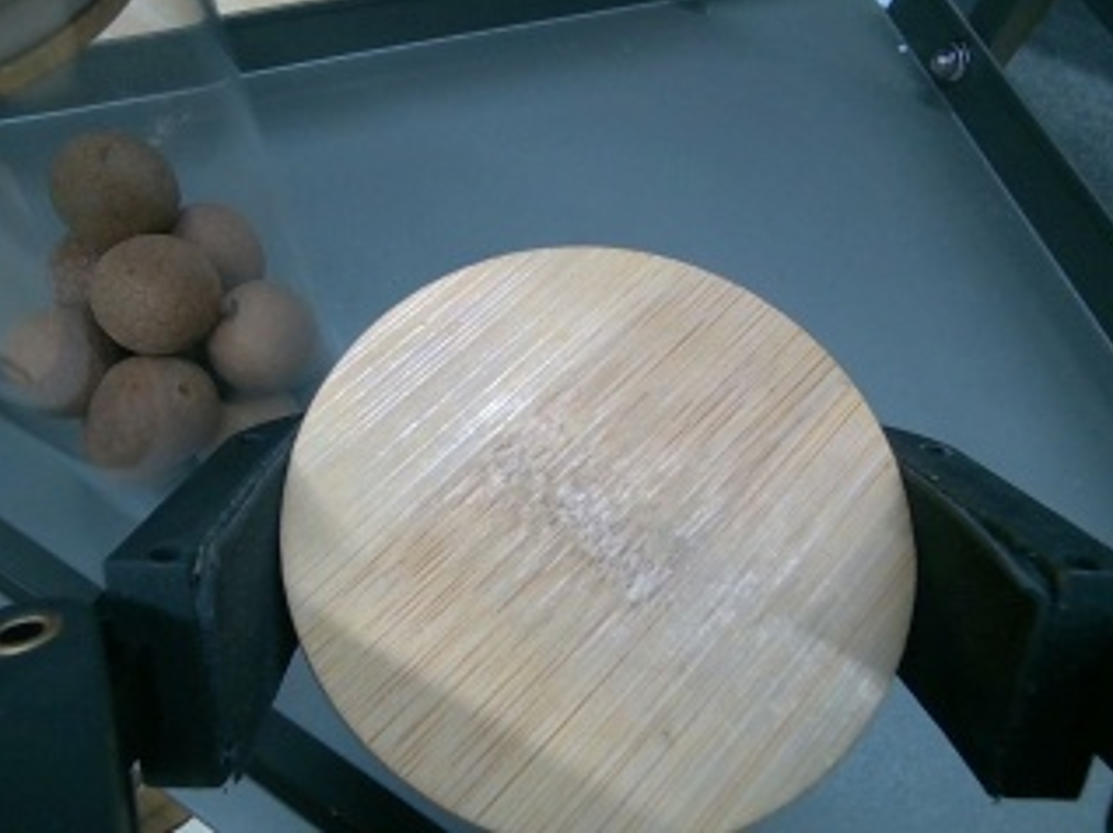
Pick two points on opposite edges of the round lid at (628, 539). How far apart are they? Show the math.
Actual size ≈ 5.8 cm
Opposite edges: (285, 539), (908, 539)
Size in the image = 908 - 285 = 623 px
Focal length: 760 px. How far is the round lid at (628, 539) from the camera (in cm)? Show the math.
Depth = focal length · actual size / size in the image = 760 · 5.8 / 623 = 7.1 cm
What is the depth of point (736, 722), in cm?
6.2
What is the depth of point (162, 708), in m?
0.066
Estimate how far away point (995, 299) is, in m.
0.196
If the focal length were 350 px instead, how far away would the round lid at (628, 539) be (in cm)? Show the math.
Depth = focal length · actual size / size in the image = 350 · 5.8 / 623 = 3.3 cm
